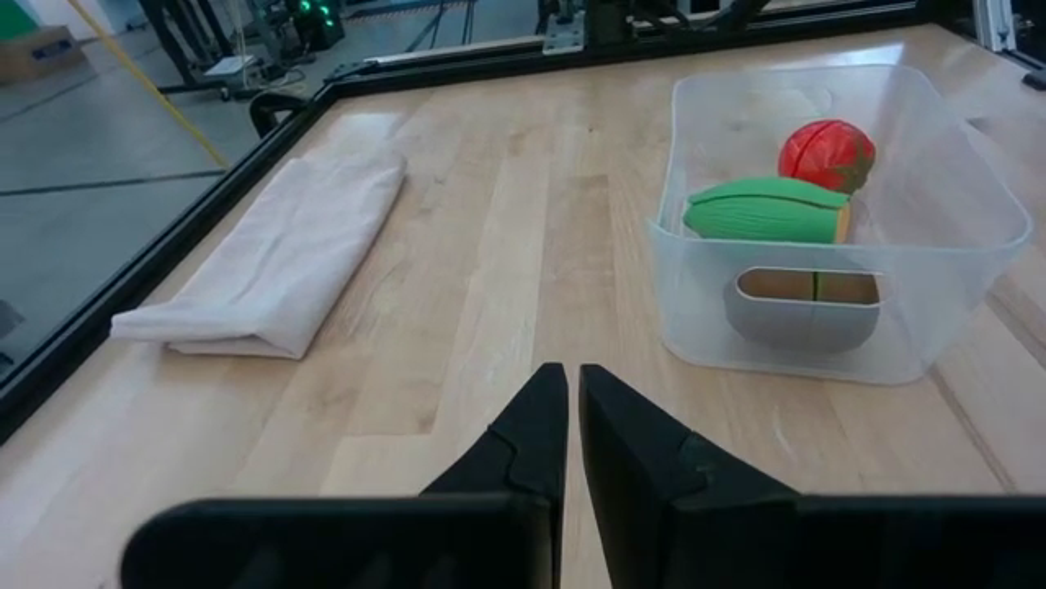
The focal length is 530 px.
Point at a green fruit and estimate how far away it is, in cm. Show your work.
Location: (764, 210)
Edges: (691, 205), (849, 212)
Size in the image = √((849 - 691)² + (212 - 205)²) = 158 px
Physical size ≈ 8.3 cm
Distance = focal length × physical size / size in the image = 530 × 8.3 / 158 = 27.8 cm
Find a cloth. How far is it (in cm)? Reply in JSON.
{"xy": [249, 310], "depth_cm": 32.9}
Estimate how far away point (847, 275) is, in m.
0.23
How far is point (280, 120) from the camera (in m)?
0.63
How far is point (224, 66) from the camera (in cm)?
355.1
